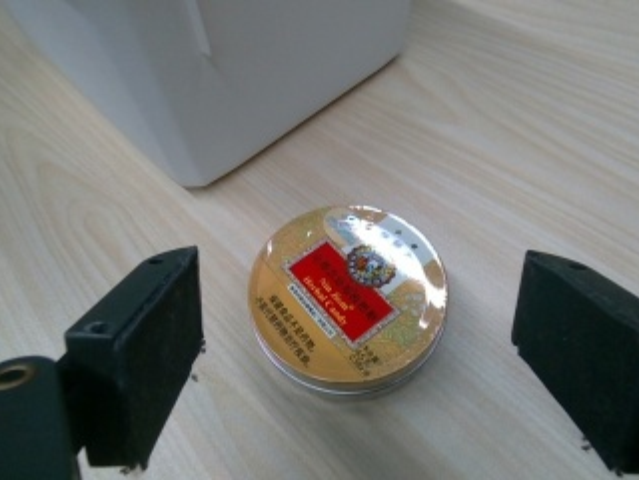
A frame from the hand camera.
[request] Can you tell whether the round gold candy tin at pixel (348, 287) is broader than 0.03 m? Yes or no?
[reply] yes
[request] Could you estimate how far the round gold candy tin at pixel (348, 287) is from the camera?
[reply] Roughly 6.0 in.
